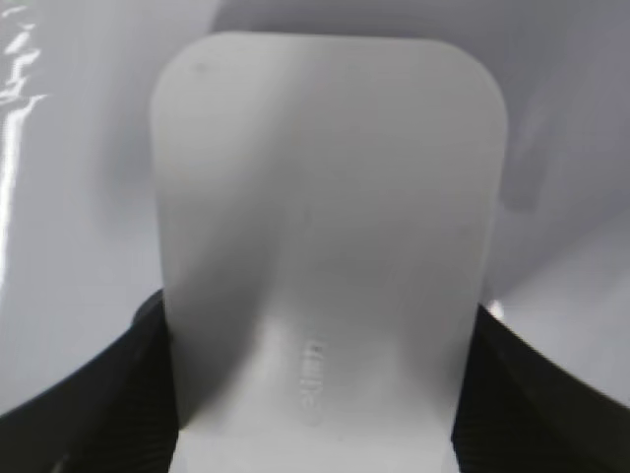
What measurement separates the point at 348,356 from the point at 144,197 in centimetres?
6.7

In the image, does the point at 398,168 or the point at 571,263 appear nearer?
the point at 398,168

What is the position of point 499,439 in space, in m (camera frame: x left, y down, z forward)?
(-0.031, 0.038, 0.083)

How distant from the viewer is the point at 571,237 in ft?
0.382

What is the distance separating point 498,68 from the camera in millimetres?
102

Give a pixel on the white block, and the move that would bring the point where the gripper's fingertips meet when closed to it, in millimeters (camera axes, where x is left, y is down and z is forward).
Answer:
[325, 226], offset (-3, -24, -27)

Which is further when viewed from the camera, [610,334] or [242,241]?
[610,334]

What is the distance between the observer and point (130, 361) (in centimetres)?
8.4

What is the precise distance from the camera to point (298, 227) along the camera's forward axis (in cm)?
9.5

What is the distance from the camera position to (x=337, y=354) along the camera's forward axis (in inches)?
4.07

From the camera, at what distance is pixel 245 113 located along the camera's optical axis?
3.48 inches

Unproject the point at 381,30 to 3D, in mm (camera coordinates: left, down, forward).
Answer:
(-14, -40, 102)

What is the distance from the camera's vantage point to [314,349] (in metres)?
0.103

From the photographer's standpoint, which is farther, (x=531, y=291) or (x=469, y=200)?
(x=531, y=291)

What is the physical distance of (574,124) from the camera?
0.344 ft

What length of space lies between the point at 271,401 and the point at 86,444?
52mm

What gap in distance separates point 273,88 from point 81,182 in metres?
0.069
